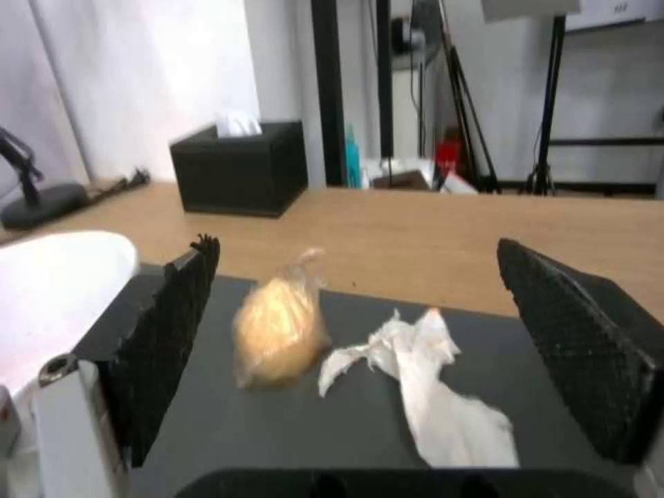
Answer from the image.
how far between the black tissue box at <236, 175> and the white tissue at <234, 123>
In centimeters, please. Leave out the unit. 8.4
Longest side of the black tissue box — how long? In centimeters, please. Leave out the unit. 22.2
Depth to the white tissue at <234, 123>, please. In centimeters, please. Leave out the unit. 57.3
